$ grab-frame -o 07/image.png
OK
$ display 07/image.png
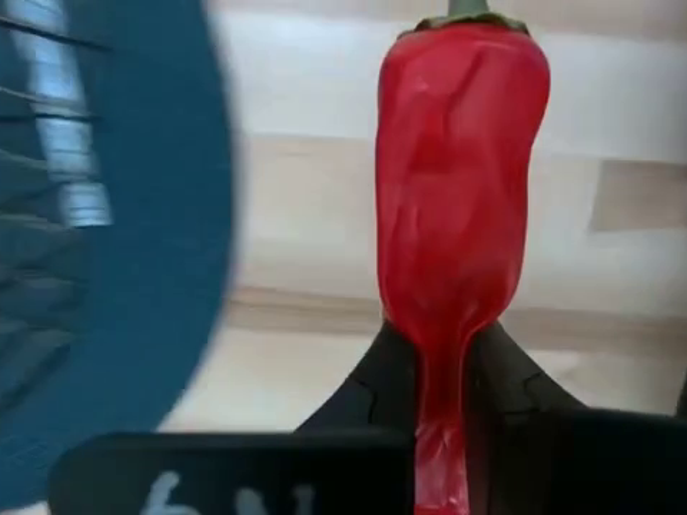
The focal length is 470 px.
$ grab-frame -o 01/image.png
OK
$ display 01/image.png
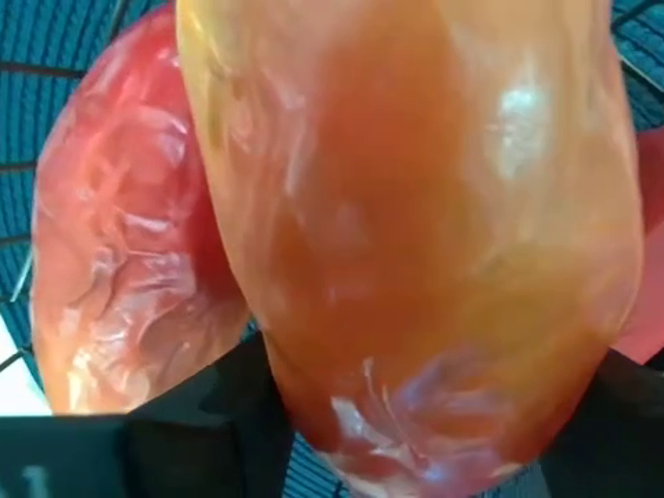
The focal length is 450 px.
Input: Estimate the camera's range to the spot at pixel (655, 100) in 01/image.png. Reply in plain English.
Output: The spot at pixel (655, 100) in 01/image.png is at a depth of 113 mm.
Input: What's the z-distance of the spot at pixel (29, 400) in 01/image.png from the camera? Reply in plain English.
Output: Measured from the camera, the spot at pixel (29, 400) in 01/image.png is 221 mm away.
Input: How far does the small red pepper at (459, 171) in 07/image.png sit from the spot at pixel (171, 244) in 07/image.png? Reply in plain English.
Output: Between the spot at pixel (171, 244) in 07/image.png and the small red pepper at (459, 171) in 07/image.png, the distance is 162 mm.
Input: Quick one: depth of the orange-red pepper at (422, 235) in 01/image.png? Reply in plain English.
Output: The distance from the camera to the orange-red pepper at (422, 235) in 01/image.png is 60 mm.
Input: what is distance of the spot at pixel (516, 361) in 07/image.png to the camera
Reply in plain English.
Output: The estimated depth of the spot at pixel (516, 361) in 07/image.png from the camera is 78 mm.
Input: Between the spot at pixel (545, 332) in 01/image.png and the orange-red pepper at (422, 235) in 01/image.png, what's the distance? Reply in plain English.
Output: The distance of the spot at pixel (545, 332) in 01/image.png from the orange-red pepper at (422, 235) in 01/image.png is about 25 mm.
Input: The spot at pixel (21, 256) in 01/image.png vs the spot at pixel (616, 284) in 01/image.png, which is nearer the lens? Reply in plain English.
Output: For the spot at pixel (21, 256) in 01/image.png versus the spot at pixel (616, 284) in 01/image.png, closer to the camera is the spot at pixel (616, 284) in 01/image.png.
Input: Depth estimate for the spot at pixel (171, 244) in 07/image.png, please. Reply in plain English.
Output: Relative to the camera, the spot at pixel (171, 244) in 07/image.png sits at a depth of 212 mm.
